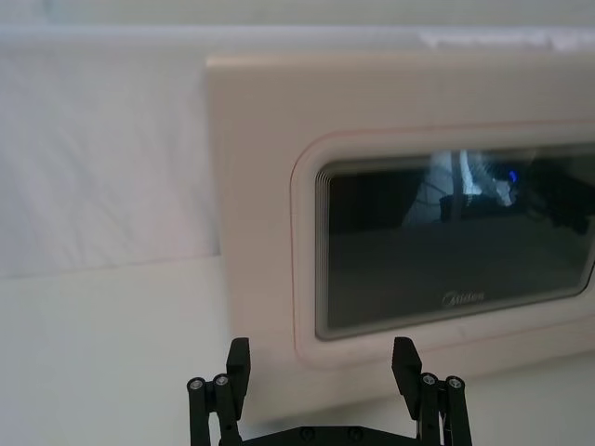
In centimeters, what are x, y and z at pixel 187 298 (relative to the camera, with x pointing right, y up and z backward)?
(-13.5, -9.0, -43.8)

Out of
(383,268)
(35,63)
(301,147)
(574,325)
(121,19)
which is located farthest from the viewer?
(121,19)

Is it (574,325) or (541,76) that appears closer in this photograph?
(541,76)

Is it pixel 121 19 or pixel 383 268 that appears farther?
pixel 121 19

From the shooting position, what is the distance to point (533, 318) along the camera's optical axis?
28.4cm

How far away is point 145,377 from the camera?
0.33 meters

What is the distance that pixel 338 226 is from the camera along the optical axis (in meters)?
0.21

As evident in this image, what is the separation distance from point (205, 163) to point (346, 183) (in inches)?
12.41

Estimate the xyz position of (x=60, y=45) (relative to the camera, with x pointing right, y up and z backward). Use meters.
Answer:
(-0.256, 0.189, -0.389)

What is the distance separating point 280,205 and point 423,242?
10.1cm

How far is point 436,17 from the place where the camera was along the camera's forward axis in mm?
561

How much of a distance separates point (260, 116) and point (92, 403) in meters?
0.29

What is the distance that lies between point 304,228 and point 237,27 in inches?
13.18

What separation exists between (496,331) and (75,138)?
1.559 feet

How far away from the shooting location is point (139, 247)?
50.2 centimetres

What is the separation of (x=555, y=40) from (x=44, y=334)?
743 millimetres

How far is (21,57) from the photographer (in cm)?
38.5

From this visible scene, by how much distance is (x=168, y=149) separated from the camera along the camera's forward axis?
0.46 metres

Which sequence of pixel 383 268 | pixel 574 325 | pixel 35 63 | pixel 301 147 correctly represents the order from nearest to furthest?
pixel 301 147, pixel 383 268, pixel 574 325, pixel 35 63

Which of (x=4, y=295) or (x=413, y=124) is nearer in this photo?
(x=413, y=124)

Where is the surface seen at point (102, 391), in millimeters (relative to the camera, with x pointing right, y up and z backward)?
(-171, -146, -316)

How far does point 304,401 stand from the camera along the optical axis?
0.849ft

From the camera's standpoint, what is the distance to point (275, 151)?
18.4 cm
